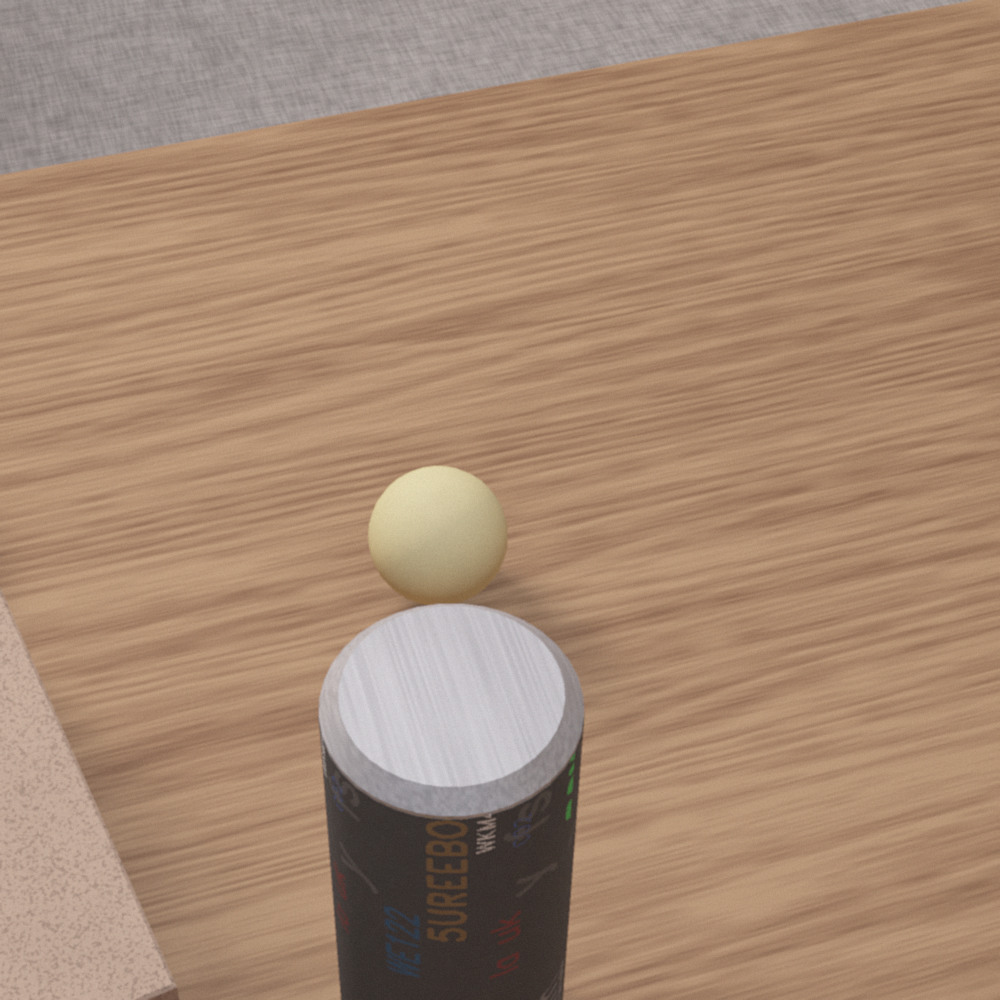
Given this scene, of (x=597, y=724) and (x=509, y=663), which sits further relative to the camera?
(x=597, y=724)

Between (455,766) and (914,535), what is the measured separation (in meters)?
0.263

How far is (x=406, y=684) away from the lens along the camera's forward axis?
1.364 ft

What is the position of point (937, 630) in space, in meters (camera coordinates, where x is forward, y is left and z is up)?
(0.601, -0.126, -0.038)

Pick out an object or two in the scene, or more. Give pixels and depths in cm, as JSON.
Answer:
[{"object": "can", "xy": [451, 806], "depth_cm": 39.9}]

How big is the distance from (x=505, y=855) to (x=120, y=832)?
0.170m

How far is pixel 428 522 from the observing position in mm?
576

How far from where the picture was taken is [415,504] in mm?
579

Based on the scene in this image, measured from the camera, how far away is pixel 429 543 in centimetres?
57.6

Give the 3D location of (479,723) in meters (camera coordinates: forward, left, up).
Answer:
(0.409, 0.004, -0.044)

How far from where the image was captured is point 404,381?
2.188 feet

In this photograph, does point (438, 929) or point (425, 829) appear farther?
point (438, 929)

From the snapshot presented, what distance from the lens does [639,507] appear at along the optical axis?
631 mm

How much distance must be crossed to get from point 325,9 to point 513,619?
188.5cm

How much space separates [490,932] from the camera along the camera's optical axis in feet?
1.420

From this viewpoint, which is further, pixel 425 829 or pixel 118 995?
pixel 118 995

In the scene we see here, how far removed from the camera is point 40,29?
219.0 centimetres

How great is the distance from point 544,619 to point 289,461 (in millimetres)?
99
